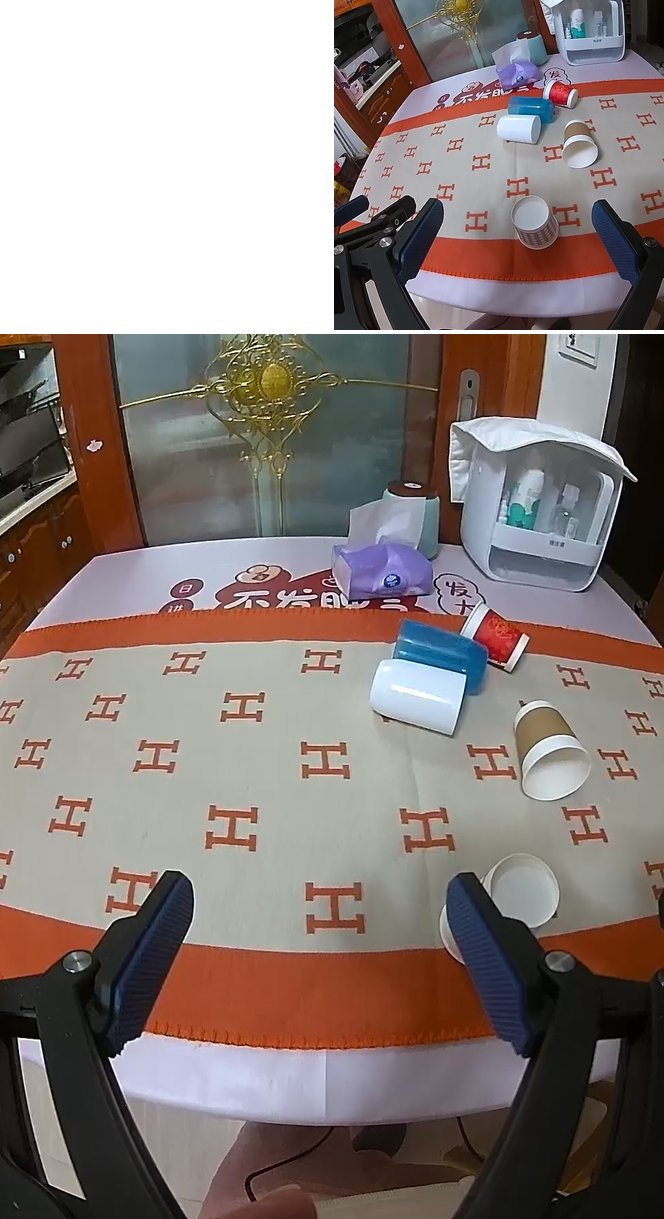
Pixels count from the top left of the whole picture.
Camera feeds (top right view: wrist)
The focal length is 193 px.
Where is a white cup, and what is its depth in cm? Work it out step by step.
Pixel: (518, 128)
Endpoints: (497, 125), (540, 130)
Apparent span = √((540 − 497)² + (130 − 125)²) = 43 px
Physical span ≈ 10.9 cm
Depth = focal length × physical span ÷ apparent span = 193 × 10.9 ÷ 43 = 48.9 cm
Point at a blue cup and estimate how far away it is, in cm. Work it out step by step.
Pixel: (531, 109)
Endpoints: (508, 102), (554, 113)
Apparent span = √((554 − 508)² + (113 − 102)²) = 47 px
Physical span ≈ 12.6 cm
Depth = focal length × physical span ÷ apparent span = 193 × 12.6 ÷ 47 = 51.7 cm
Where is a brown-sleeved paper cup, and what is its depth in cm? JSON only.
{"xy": [578, 144], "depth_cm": 37.8}
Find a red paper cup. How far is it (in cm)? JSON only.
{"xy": [560, 94], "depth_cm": 51.1}
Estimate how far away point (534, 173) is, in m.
0.427
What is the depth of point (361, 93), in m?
1.349
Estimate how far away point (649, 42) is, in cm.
259.3
